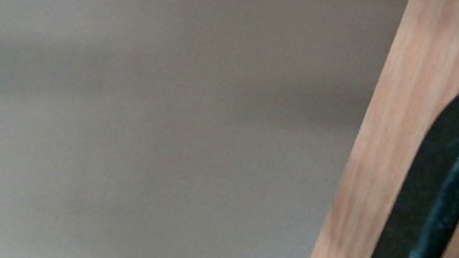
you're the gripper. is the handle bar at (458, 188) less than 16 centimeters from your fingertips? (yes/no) Yes
